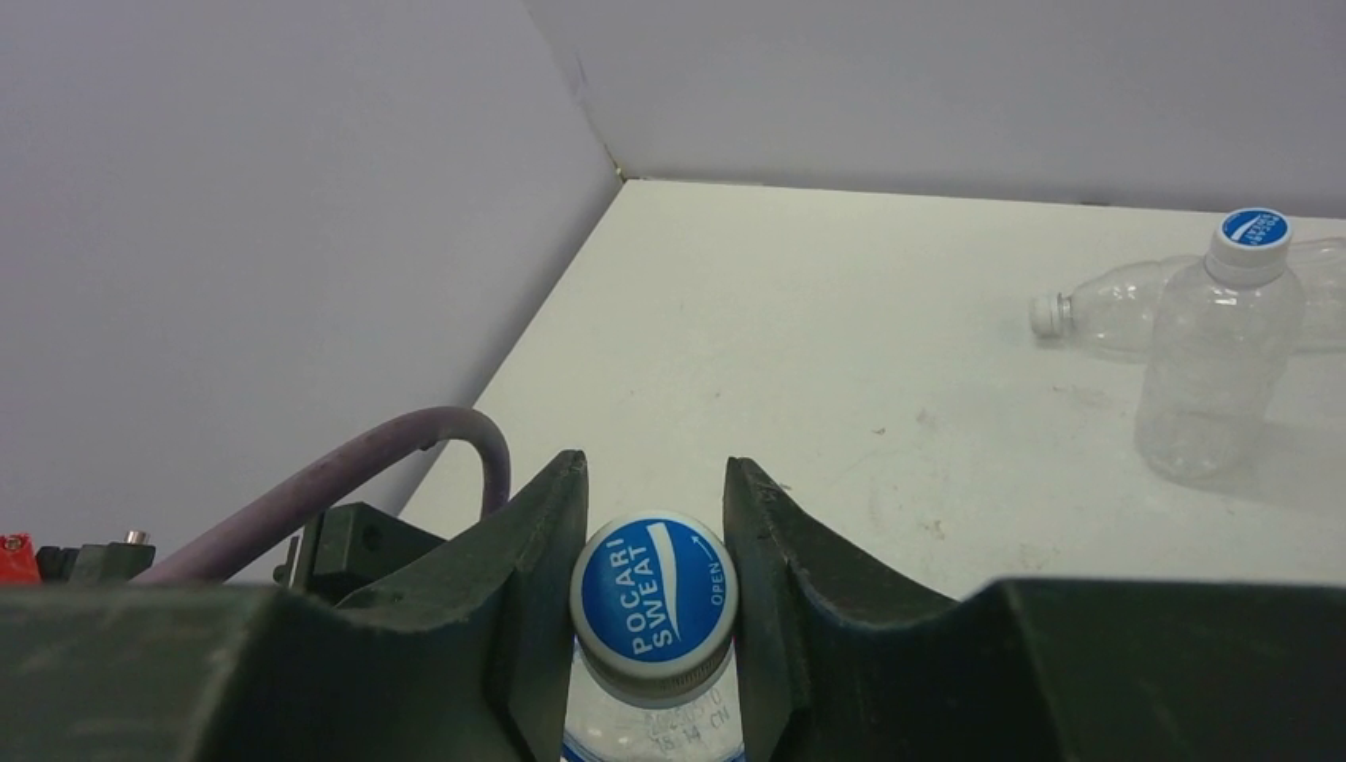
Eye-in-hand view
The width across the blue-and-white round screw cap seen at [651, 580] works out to 27 mm.
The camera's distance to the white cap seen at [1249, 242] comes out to 327 mm.
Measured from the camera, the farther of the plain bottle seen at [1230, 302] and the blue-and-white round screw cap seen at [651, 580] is the plain bottle.
